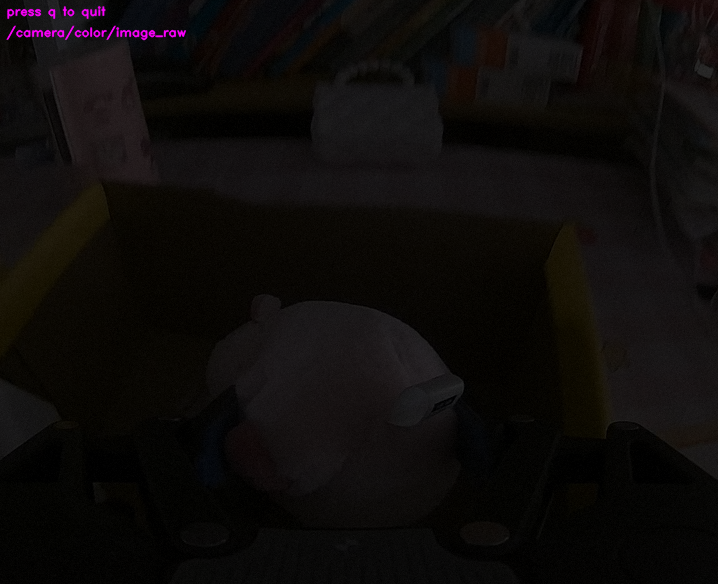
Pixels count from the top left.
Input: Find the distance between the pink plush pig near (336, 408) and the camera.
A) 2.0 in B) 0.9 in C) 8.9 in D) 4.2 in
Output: D
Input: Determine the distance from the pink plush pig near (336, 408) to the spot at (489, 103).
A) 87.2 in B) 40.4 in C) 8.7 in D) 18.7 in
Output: D
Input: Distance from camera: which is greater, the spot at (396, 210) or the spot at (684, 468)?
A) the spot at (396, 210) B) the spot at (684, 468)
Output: A
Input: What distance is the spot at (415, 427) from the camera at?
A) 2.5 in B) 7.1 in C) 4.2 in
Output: C
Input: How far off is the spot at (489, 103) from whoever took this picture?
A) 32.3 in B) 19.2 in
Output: B
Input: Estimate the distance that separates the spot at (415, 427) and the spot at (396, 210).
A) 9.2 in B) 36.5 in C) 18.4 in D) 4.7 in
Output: D
